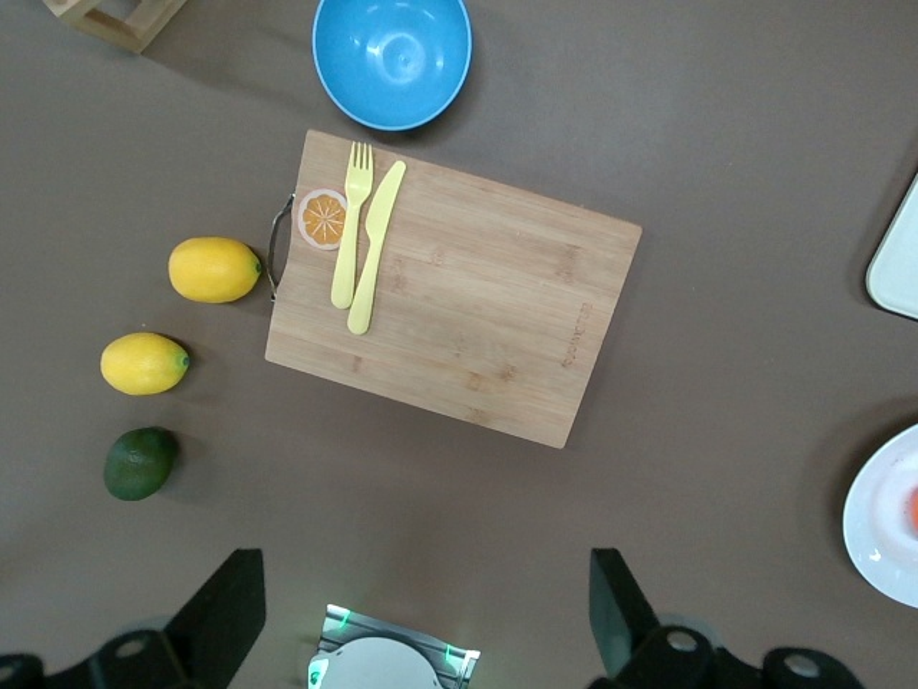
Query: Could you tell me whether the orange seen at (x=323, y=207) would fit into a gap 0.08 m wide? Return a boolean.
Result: True
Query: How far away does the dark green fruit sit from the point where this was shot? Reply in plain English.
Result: 0.582 m, roughly.
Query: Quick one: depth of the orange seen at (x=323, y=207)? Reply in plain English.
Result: Its depth is about 0.535 m.
